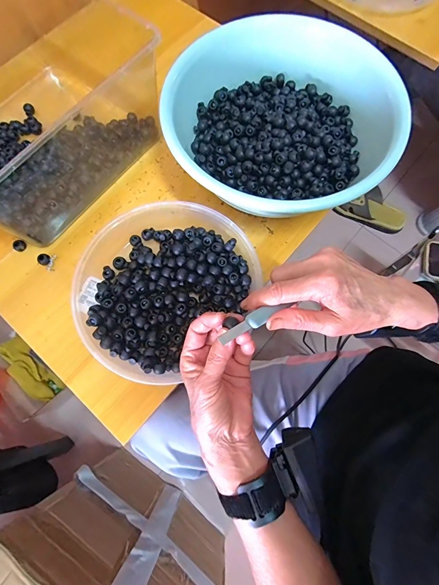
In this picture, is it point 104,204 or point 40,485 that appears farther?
point 40,485

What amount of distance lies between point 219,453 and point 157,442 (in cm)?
14.1

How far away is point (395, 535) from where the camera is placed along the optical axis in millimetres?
231

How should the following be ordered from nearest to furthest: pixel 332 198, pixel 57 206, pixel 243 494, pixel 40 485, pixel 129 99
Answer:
1. pixel 243 494
2. pixel 332 198
3. pixel 57 206
4. pixel 129 99
5. pixel 40 485

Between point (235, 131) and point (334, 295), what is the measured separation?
309mm

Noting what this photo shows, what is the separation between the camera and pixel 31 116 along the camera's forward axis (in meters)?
0.48

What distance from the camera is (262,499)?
0.26 meters

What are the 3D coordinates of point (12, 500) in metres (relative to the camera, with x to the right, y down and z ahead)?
(-0.382, 0.384, 0.562)

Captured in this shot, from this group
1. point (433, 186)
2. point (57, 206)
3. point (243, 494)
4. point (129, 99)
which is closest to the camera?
point (243, 494)

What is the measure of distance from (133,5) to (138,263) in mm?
510

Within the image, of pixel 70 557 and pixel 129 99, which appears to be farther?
pixel 129 99

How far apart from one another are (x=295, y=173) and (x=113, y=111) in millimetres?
322

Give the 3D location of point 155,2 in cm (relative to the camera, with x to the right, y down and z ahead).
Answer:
(-11.6, -52.7, 55.4)

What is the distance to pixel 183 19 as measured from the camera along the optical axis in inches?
22.20

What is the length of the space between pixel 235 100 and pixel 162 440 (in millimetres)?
487

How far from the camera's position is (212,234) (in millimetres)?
409

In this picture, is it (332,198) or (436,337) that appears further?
(332,198)

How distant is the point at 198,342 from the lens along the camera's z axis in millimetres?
294

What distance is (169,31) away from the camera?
22.75 inches

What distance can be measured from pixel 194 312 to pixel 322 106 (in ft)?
1.15

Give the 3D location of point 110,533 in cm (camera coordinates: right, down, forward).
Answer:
(-17.6, 39.0, 49.3)

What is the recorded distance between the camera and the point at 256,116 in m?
0.44

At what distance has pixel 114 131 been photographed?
1.486 ft
